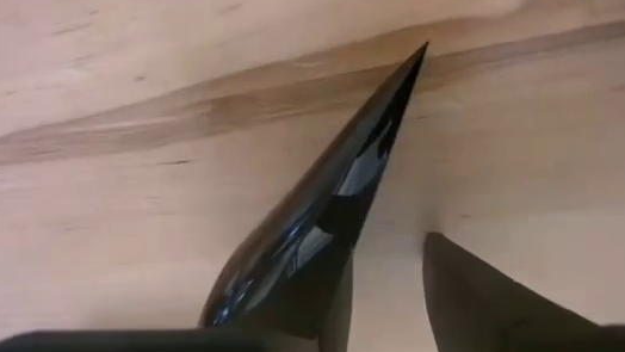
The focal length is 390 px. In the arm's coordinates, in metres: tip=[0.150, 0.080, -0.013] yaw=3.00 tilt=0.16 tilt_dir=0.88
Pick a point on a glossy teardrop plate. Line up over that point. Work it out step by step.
Glossy teardrop plate: at (321, 204)
Going straight down, the gripper lands at: (391, 242)
Offset right in the picture ≈ -0.016 m
Offset up in the picture ≈ 0.023 m
Picture right, in the arm's axes = (cos(yaw), sin(yaw)) = (cos(3.00), sin(3.00)) = (-0.990, 0.141)
Picture up, in the arm's axes = (-sin(yaw), cos(yaw)) = (-0.141, -0.990)
Move = offset right × picture right + offset up × picture up = -0.016 × (-0.990, 0.141) + 0.023 × (-0.141, -0.990) = (0.013, -0.025) m
Goal = tip + move = (0.150, 0.080) + (0.013, -0.025) = (0.163, 0.055) m
Length of the move = √(0.013² + (-0.025)²) = 0.028 m
Lined up already (within 0.02 m)? 0.028 ≥ 0.02, so no
